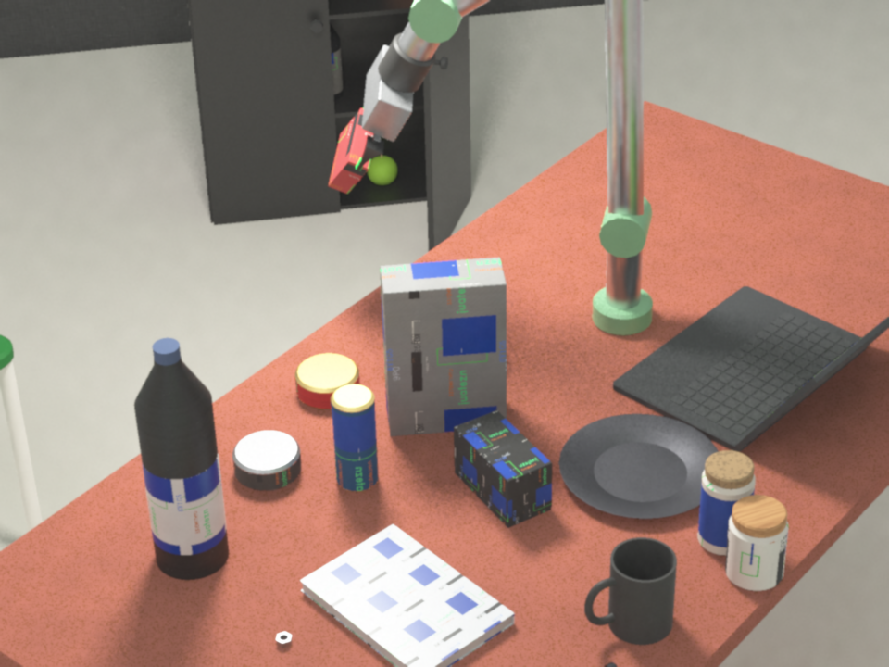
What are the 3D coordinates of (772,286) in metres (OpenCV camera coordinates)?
(0.467, -0.066, 2.796)

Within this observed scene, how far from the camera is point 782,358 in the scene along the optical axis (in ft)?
8.650

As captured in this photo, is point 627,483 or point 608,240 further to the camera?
point 608,240

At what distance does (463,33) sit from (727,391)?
185.2 cm

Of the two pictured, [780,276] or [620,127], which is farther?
[780,276]

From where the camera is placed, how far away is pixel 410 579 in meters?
2.295

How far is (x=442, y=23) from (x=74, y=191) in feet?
7.562

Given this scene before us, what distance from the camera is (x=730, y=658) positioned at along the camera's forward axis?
3.335m

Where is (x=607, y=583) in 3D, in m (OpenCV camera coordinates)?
(0.182, 0.277, 2.186)

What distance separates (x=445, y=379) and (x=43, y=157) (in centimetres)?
248.7

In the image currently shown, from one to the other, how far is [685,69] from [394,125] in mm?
2595

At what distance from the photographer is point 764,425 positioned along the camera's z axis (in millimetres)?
2437

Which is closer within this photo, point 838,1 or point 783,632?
point 783,632

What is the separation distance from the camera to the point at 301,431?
2550 millimetres

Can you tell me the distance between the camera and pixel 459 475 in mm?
2463

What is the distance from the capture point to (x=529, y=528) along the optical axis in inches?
94.01

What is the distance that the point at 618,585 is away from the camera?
2189mm

